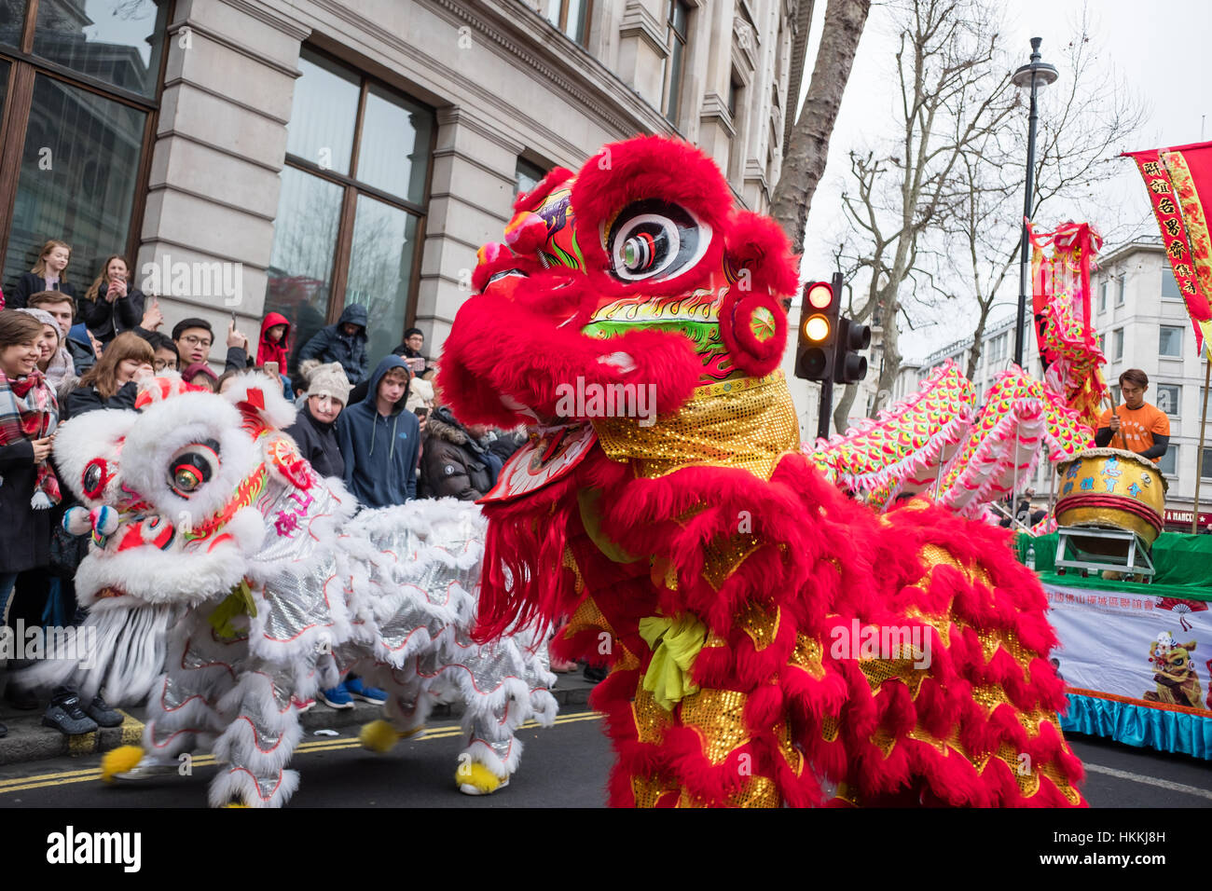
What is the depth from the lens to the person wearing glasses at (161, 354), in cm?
564.1
